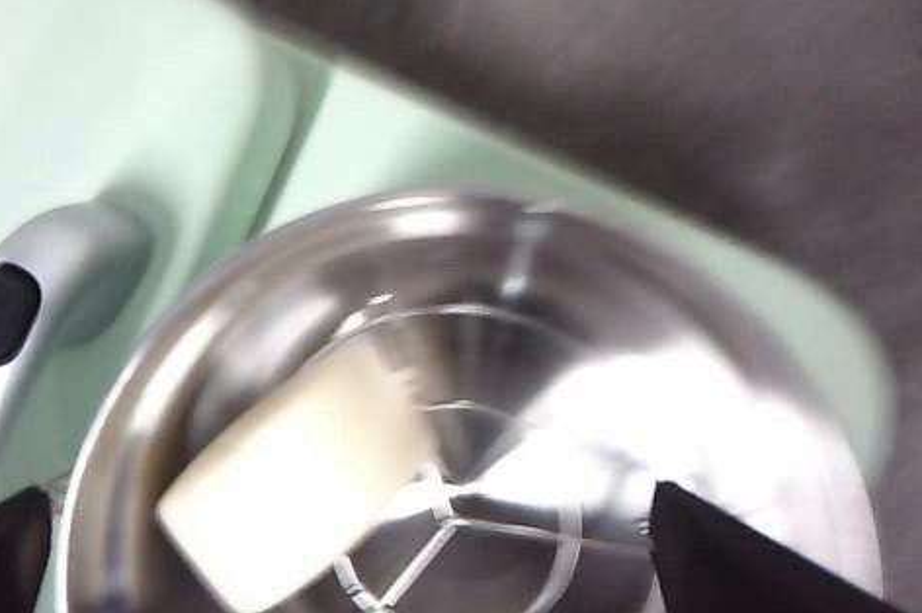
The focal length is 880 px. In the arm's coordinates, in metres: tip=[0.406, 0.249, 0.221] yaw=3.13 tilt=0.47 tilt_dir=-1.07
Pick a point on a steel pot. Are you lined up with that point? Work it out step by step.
Steel pot: at (764, 424)
Where the gripper would land: (428, 447)
Gap right in the picture ≈ 0.063 m
Gap up in the picture ≈ 0.011 m
Picture right, in the arm's axes = (cos(yaw), sin(yaw)) = (cos(3.13), sin(3.13)) = (-1.000, 0.012)
Picture up, in the arm's axes = (-sin(yaw), cos(yaw)) = (-0.012, -1.000)
Move = gap right × picture right + gap up × picture up = 0.063 × (-1.000, 0.012) + 0.011 × (-0.012, -1.000) = (-0.063, -0.010) m
Goal = tip + move = (0.406, 0.249) + (-0.063, -0.010) = (0.343, 0.239) m
Length of the move = √((-0.063)² + (-0.010)²) = 0.064 m
Lined up (within 0.02 m)? 0.064 ≥ 0.02, so no
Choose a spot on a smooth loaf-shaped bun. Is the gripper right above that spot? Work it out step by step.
Smooth loaf-shaped bun: at (290, 477)
Where the gripper would land: (428, 447)
Gap right in the picture ≈ -0.027 m
Gap up in the picture ≈ -0.005 m
Picture right, in the arm's axes = (cos(yaw), sin(yaw)) = (cos(3.13), sin(3.13)) = (-1.000, 0.012)
Picture up, in the arm's axes = (-sin(yaw), cos(yaw)) = (-0.012, -1.000)
Move = gap right × picture right + gap up × picture up = -0.027 × (-1.000, 0.012) + (-0.005) × (-0.012, -1.000) = (0.027, 0.005) m
Goal = tip + move = (0.406, 0.249) + (0.027, 0.005) = (0.433, 0.254) m
Length of the move = √(0.027² + 0.005²) = 0.027 m
Lined up (within 0.02 m)? 0.027 ≥ 0.02, so no
